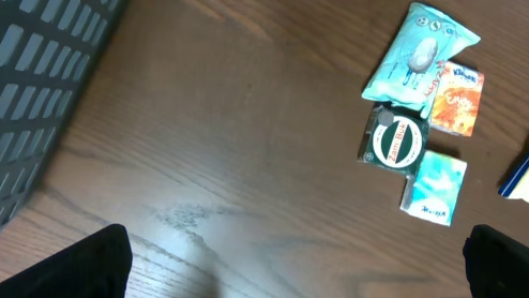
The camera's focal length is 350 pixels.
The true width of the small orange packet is 49 mm.
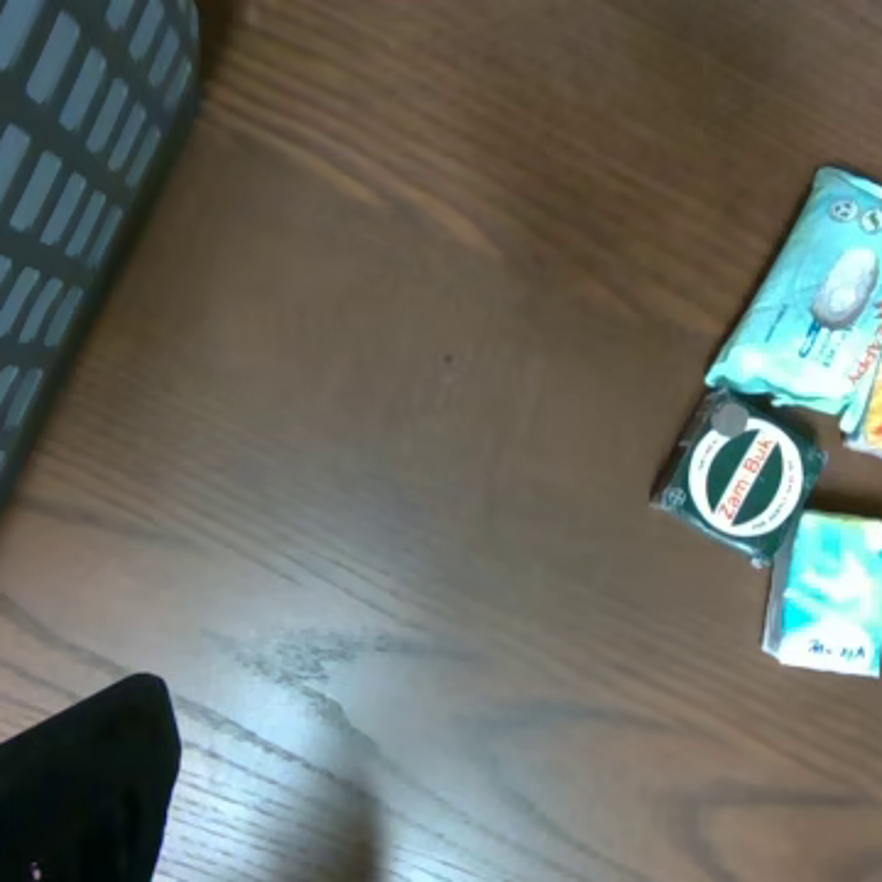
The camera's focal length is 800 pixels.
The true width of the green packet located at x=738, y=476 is 67 mm.
